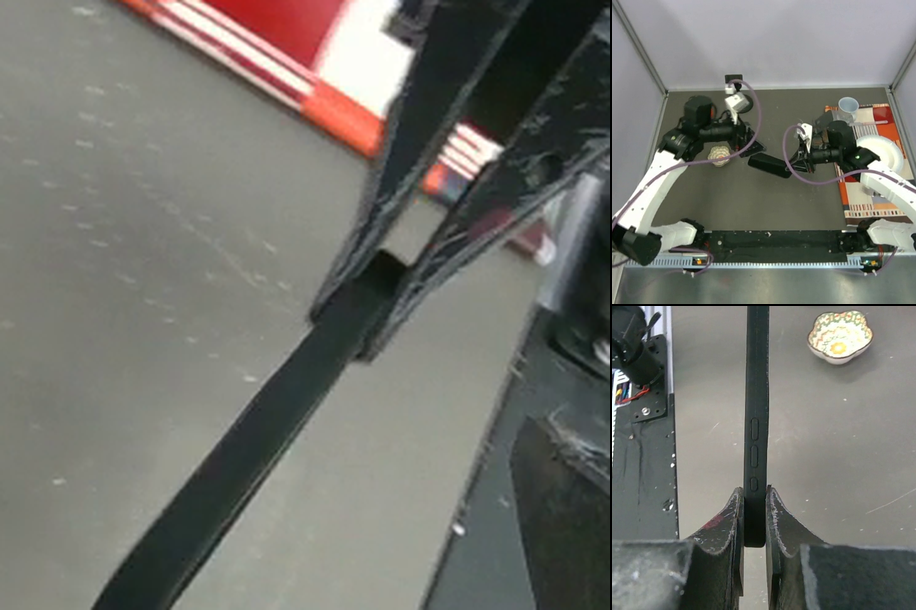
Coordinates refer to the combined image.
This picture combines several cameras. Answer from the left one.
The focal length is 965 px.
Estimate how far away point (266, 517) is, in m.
0.47
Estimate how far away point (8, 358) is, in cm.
45.2
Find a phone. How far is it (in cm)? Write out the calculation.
Position in the image: (210, 520)
Edge pixels: (197, 467), (246, 504)
Apparent size = √((246 - 197)² + (504 - 467)²) = 61 px
Physical size ≈ 1.4 cm
Depth = focal length · physical size / apparent size = 965 · 1.4 / 61 = 22.1 cm
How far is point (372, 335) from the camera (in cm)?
26.5
